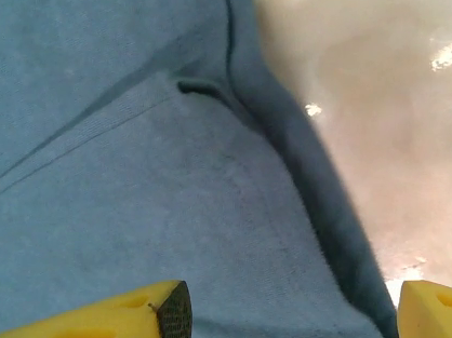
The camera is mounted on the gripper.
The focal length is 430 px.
**Question:** Fingertips: closer than 3.4 inches to the hem near (323, 192)? Answer yes or no.
**Answer:** yes

